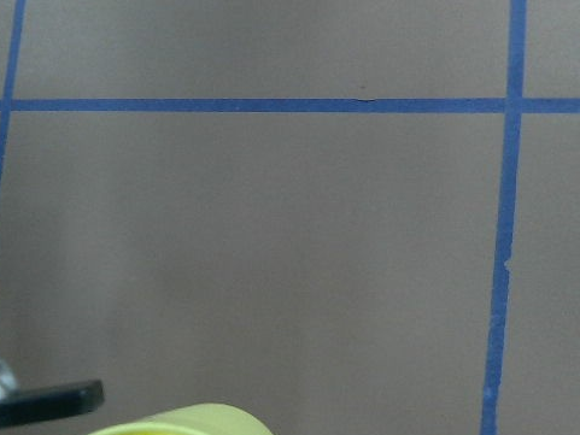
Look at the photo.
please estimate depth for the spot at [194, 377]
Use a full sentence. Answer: The spot at [194, 377] appears at a camera distance of 0.399 m.
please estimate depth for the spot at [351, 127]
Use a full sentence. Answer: The spot at [351, 127] appears at a camera distance of 0.398 m.
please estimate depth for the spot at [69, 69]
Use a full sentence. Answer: The spot at [69, 69] appears at a camera distance of 0.458 m.
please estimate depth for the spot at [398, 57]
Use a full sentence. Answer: The spot at [398, 57] appears at a camera distance of 0.398 m.
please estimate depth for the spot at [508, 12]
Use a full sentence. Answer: The spot at [508, 12] appears at a camera distance of 0.386 m.
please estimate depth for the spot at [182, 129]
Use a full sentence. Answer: The spot at [182, 129] appears at a camera distance of 0.427 m.
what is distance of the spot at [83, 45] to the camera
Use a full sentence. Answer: Looking through the camera, the spot at [83, 45] is about 0.458 m away.
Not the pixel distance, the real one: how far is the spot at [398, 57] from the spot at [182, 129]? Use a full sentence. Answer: The actual distance between the spot at [398, 57] and the spot at [182, 129] is close to 0.166 m.
